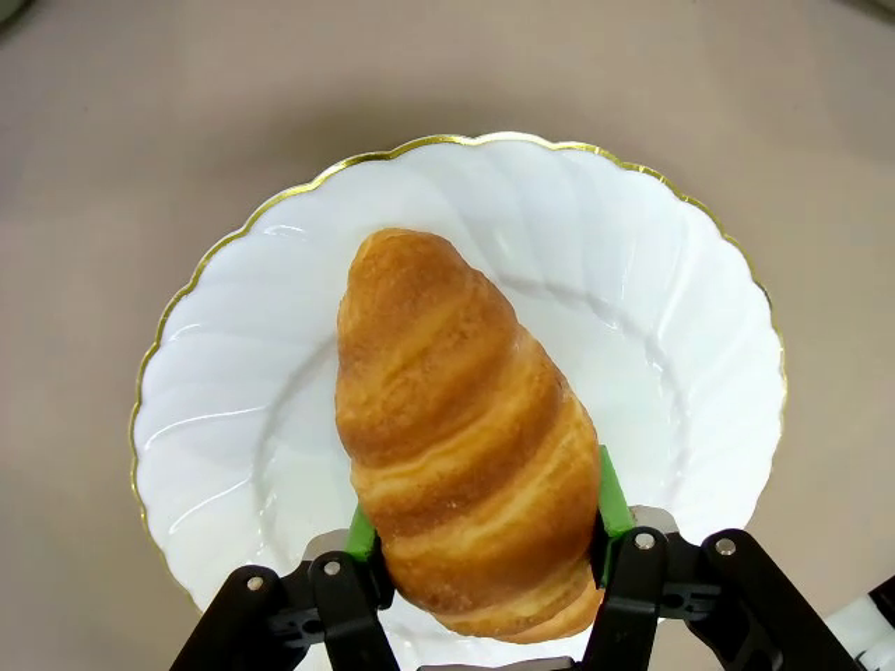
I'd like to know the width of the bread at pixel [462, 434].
around 5.6 centimetres

